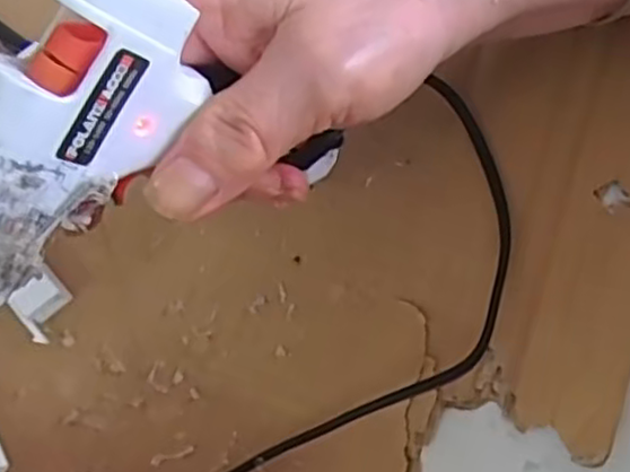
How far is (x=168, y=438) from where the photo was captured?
10.64 inches

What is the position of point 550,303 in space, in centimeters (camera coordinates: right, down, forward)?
(8.4, 2.4, 26.4)

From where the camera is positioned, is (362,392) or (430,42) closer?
(430,42)

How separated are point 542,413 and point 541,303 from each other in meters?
0.039

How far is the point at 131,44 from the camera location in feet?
0.592

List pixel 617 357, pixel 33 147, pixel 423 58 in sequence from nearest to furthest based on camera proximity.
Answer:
pixel 33 147 → pixel 423 58 → pixel 617 357

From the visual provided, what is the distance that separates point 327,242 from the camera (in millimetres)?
285

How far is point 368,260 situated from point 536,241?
0.062 meters

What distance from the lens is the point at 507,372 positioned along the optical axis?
0.259 meters

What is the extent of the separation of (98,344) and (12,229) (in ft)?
0.354

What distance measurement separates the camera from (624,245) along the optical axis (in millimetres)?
265

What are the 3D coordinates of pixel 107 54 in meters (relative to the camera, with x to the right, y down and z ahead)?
(-0.045, -0.041, 0.179)

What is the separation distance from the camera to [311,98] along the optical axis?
0.195 metres

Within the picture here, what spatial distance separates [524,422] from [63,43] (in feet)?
0.587

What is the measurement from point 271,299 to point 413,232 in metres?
0.057

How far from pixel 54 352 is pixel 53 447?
1.28 inches

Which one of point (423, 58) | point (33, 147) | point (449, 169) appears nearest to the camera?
point (33, 147)

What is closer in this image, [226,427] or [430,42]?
[430,42]

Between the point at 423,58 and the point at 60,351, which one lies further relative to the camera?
the point at 60,351

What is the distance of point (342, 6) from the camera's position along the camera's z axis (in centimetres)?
19.8

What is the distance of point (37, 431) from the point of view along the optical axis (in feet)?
0.918

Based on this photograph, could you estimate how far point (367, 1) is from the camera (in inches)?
7.89

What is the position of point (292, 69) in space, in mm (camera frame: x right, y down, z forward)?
(-5, -42, 193)
